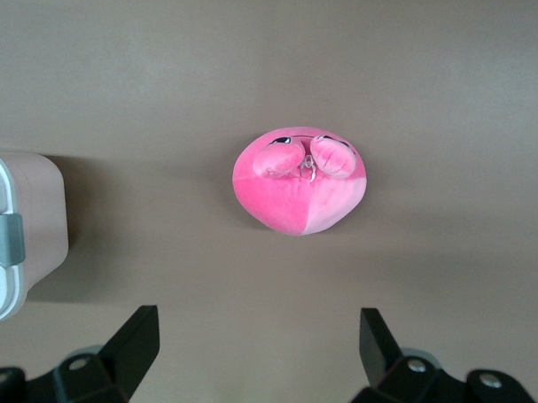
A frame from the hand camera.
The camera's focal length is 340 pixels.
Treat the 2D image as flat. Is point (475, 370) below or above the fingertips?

below

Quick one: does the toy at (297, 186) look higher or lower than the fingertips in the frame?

higher

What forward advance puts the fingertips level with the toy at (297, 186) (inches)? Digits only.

9.5

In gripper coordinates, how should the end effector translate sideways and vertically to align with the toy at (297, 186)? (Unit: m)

right by 0.026, up by 0.038

